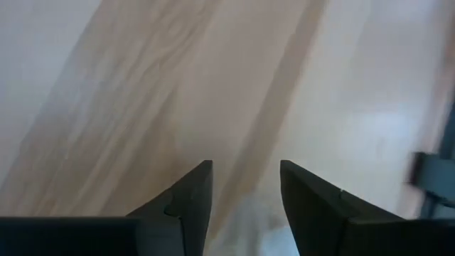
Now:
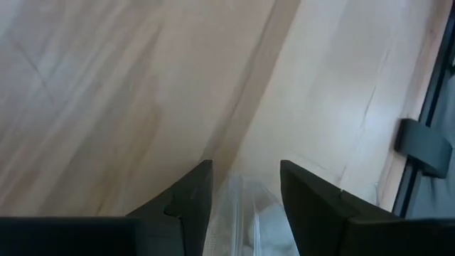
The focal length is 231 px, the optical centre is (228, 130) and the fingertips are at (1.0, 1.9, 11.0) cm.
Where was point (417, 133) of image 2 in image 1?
[436, 165]
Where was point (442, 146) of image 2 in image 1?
out of view
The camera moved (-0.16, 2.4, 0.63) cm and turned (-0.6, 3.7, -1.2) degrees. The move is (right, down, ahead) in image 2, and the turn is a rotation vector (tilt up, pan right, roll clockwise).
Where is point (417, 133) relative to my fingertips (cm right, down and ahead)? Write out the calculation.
Match in image 1: (436, 165)
Lens distortion: small
Without the rotation = (436, 165) rotated by (0.6, -3.7, 1.2) degrees = (409, 165)
Shift in y = 165 - 133 = 32 px
Pixels from centre = 165 - 130 = 35 px
Depth = (focal length · move down - pixels from centre · move ahead) / shift = (231 · 2.4 - 35 · 0.63) / 32 = (554.4 - 22.05) / 32 = 532.35 / 32 = 16.6 cm
Right of the camera ≈ 13.8 cm
Down from the camera ≈ 0.2 cm
Offset = (right, down, depth) - fingertips = (13.8, 0.2, 16.6) - (1.0, 1.9, 11.0) = (12.8, -1.7, 5.6) cm
Between the fingers? no
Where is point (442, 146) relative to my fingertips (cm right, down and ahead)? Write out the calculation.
Match in image 1: out of view, so can't triangulate
Depth by eye ≈ 16.8 cm
Right of the camera ≈ 15.8 cm
Down from the camera ≈ 1.2 cm
Offset = (right, down, depth) - fingertips = (15.8, 1.2, 16.8) - (1.0, 1.9, 11.0) = (14.8, -0.7, 5.8) cm
Between the fingers? no
